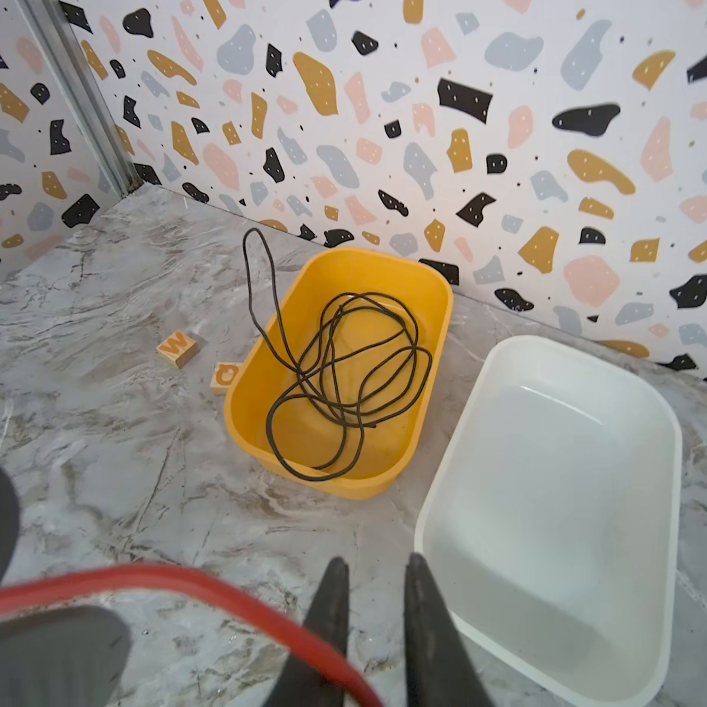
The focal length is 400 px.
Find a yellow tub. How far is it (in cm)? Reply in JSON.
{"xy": [438, 342], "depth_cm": 36.8}
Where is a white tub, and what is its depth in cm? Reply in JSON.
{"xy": [667, 489], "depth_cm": 29.8}
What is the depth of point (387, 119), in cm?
41.5
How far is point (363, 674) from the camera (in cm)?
28.0
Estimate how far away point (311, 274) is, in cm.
43.1
